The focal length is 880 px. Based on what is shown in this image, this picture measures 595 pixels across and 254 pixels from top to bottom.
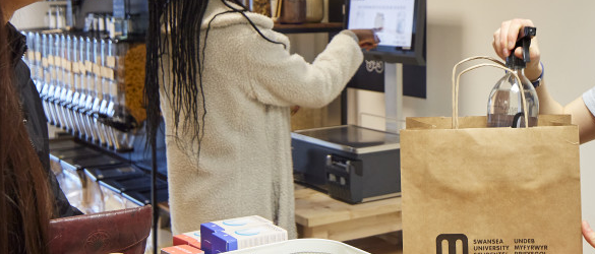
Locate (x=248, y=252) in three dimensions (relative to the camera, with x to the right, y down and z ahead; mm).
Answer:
(-75, 196, 1375)

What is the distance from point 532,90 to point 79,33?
3.97 m

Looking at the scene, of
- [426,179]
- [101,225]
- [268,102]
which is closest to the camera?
[426,179]

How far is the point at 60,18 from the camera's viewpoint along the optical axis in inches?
224

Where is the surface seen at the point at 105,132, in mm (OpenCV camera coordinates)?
(-1014, 29, 4711)

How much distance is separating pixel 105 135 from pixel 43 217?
3424mm

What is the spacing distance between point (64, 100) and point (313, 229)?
2622mm

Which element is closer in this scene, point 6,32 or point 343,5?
point 6,32

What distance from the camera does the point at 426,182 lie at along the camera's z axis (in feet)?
4.03

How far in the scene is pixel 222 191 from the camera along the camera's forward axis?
113 inches

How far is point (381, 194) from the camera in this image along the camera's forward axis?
10.5 feet

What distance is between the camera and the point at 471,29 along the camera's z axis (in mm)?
3389

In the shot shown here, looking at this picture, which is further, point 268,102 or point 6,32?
point 268,102

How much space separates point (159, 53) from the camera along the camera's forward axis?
2922 millimetres

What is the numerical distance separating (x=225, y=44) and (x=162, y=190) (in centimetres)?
176

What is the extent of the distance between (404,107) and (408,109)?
0.10ft

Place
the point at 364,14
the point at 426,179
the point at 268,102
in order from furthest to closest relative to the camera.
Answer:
the point at 364,14 > the point at 268,102 > the point at 426,179

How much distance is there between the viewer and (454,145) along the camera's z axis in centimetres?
121

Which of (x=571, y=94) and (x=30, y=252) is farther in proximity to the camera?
(x=571, y=94)

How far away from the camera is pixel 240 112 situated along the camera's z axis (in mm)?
2810

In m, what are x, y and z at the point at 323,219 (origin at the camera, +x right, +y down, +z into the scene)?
(0.09, 0.32, 3.00)

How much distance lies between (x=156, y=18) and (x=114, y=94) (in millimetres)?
1589

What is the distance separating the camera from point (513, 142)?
1200 millimetres
